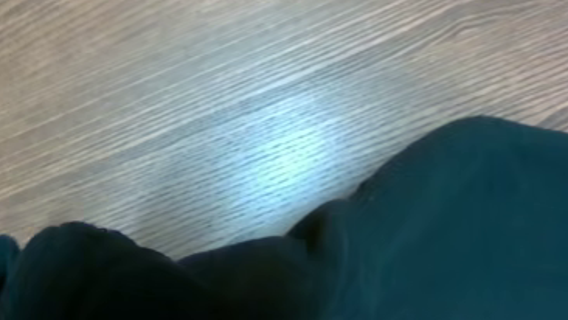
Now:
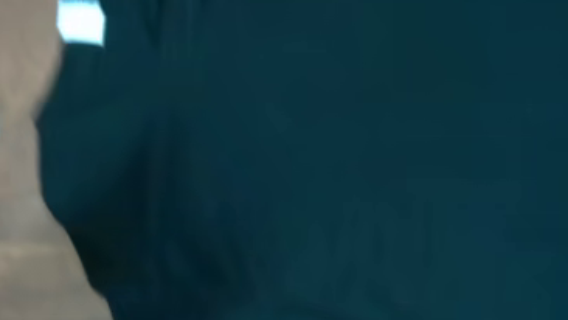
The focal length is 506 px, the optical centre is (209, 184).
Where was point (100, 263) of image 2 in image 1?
out of view
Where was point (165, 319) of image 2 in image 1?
out of view
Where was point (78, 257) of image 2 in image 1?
out of view
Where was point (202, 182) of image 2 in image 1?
out of view
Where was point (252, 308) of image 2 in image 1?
out of view
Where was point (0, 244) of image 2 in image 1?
out of view
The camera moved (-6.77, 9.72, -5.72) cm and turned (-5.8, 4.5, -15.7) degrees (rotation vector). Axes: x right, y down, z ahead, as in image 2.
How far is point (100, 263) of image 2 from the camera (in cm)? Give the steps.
Match in image 1: out of view, so can't triangulate
Depth ~ 41.8 cm
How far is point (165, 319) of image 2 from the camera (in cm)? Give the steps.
Match in image 1: out of view, so can't triangulate
Depth ~ 42.0 cm
